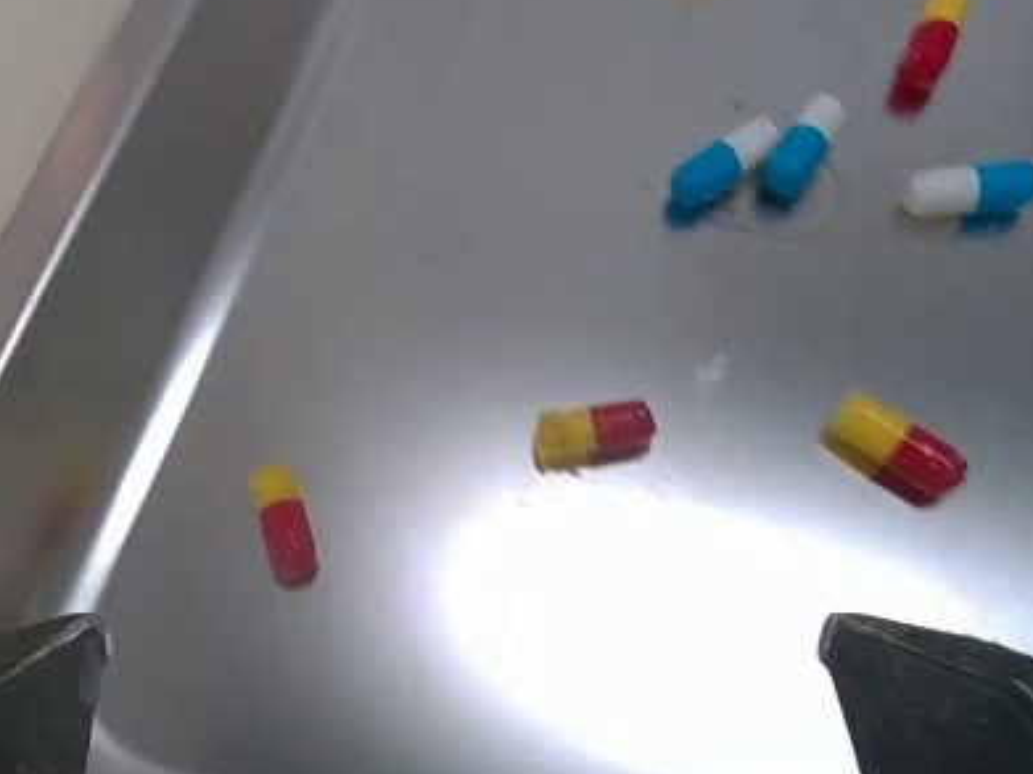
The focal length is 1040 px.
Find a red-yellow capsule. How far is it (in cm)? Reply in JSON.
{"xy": [284, 524], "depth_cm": 16.2}
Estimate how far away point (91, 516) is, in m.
0.164
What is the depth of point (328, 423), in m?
0.173
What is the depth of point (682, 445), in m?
0.165
